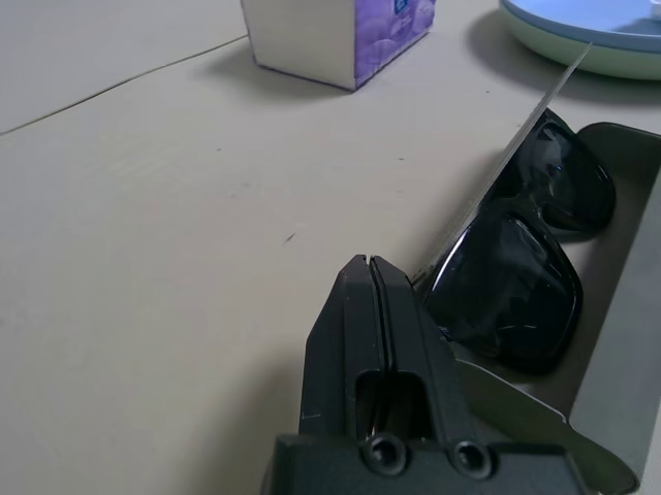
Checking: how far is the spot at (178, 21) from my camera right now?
Roughly 37.6 cm

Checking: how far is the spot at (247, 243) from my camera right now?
Roughly 18.7 cm

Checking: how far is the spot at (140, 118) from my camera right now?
Roughly 26.9 cm

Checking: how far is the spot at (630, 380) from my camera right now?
Roughly 11.2 cm

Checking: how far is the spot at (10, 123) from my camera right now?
Roughly 27.3 cm

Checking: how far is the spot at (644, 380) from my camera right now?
Roughly 11.3 cm

